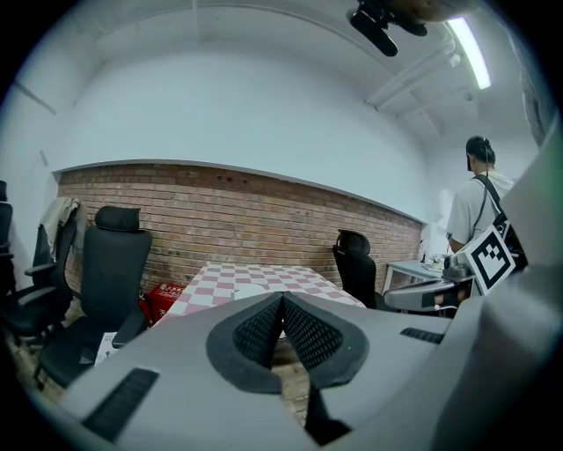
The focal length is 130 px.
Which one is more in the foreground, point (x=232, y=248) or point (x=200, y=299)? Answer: Point (x=200, y=299), it seems.
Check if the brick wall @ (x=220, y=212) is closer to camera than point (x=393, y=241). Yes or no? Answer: yes
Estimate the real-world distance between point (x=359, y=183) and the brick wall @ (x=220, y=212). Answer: It's about 122.9 cm.
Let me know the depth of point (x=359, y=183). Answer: 111.5 cm, roughly.
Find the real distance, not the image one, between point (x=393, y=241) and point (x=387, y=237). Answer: approx 19.2 cm
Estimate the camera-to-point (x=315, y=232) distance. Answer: Looks like 112.5 cm.
